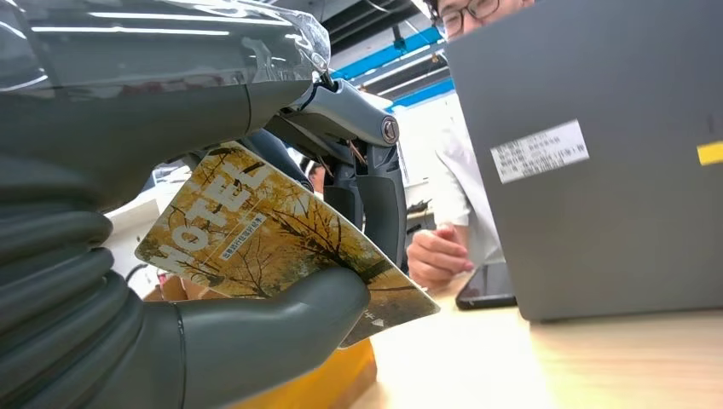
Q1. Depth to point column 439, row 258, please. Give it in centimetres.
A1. 49.2 centimeters

